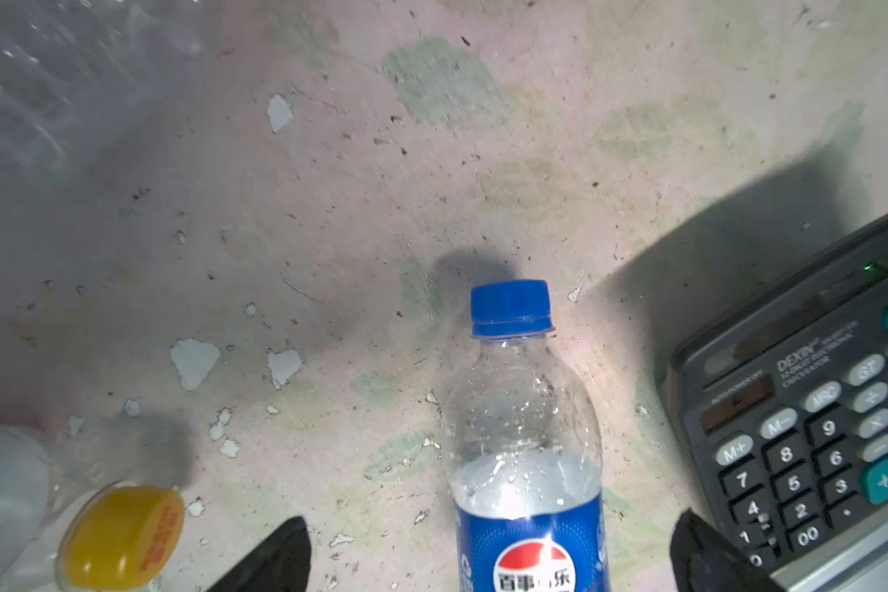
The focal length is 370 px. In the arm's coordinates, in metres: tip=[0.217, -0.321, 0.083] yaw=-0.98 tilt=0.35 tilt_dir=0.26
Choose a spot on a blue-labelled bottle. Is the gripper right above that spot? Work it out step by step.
Blue-labelled bottle: at (522, 439)
Spot straight below the gripper: (476, 475)
Gap right in the image: about 0.016 m
Gap up in the image: about 0.010 m
Image right, in the arm's axes = (cos(yaw), sin(yaw)) = (cos(-0.98), sin(-0.98)) = (0.557, -0.830)
Image up, in the arm's axes = (-sin(yaw), cos(yaw)) = (0.830, 0.557)
Move = gap right * image right + gap up * image up = 0.016 * (0.557, -0.830) + 0.010 * (0.830, 0.557) = (0.017, -0.008) m
Goal = tip + move = (0.217, -0.321) + (0.017, -0.008) = (0.234, -0.329) m
Length of the move = sqrt(0.017^2 + (-0.008)^2) = 0.019 m
Lined up (within 0.02 m)? 0.019 < 0.02, so yes
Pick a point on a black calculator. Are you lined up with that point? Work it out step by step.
Black calculator: at (801, 400)
Spot straight below the gripper: (476, 475)
Gap right in the image: about 0.140 m
Gap up in the image: about 0.010 m
Image right, in the arm's axes = (cos(yaw), sin(yaw)) = (cos(-0.98), sin(-0.98)) = (0.557, -0.830)
Image up, in the arm's axes = (-sin(yaw), cos(yaw)) = (0.830, 0.557)
Move = gap right * image right + gap up * image up = 0.140 * (0.557, -0.830) + 0.010 * (0.830, 0.557) = (0.086, -0.111) m
Goal = tip + move = (0.217, -0.321) + (0.086, -0.111) = (0.303, -0.432) m
Length of the move = sqrt(0.086^2 + (-0.111)^2) = 0.140 m
Lined up (within 0.02 m)? 0.140 >= 0.02, so no
